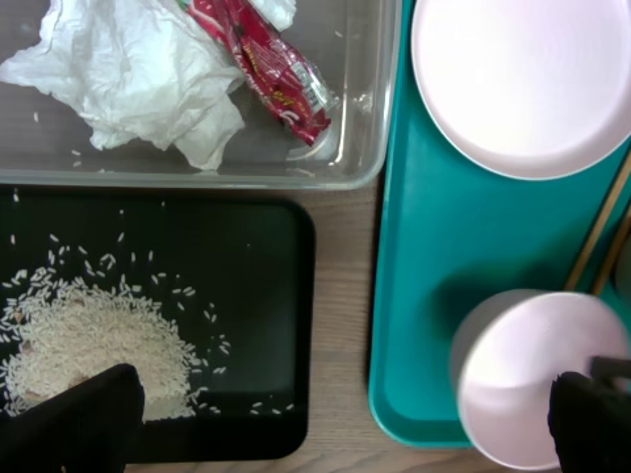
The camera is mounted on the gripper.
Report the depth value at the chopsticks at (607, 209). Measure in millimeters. Roughly 319mm.
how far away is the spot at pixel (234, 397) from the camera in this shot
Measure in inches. Roughly 13.3in.
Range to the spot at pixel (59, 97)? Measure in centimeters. Roughly 27.6cm.
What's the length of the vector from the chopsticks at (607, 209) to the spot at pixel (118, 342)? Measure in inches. Roughly 15.3in.
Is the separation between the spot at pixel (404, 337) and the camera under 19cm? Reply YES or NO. NO.
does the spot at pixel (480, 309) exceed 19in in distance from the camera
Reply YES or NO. NO.
